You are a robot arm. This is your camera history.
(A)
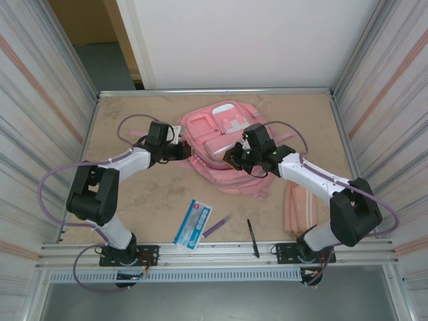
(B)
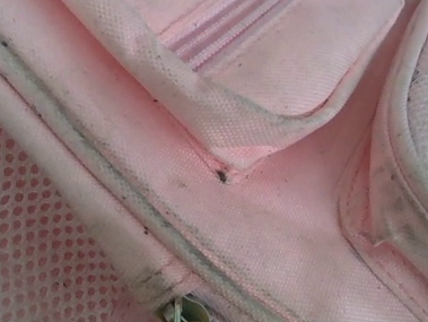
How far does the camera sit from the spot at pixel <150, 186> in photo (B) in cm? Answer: 9.1
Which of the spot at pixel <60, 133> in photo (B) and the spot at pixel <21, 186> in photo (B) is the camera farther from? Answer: spot at pixel <21, 186> in photo (B)
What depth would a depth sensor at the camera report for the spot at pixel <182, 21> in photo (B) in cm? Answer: 10.7
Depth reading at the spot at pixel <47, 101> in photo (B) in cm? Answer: 8.8
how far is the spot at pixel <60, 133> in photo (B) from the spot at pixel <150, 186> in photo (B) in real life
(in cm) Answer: 2.2
